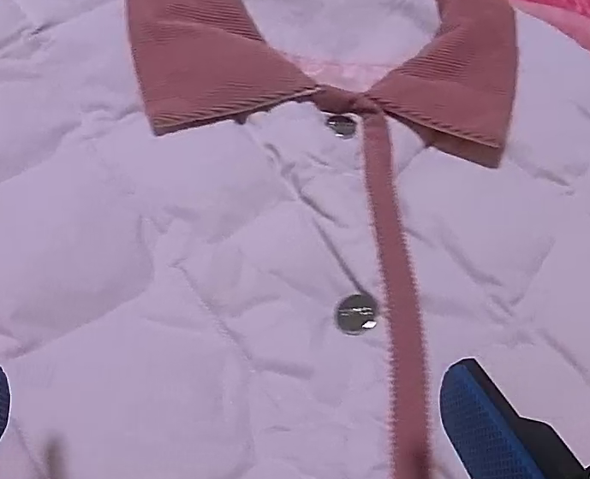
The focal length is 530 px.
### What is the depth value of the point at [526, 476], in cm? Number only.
7.7

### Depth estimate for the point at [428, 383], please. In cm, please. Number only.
16.4

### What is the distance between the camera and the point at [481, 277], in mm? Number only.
192

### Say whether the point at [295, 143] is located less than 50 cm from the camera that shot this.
Yes

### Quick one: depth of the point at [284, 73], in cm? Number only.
23.4

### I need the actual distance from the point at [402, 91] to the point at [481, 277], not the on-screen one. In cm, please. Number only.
9.9

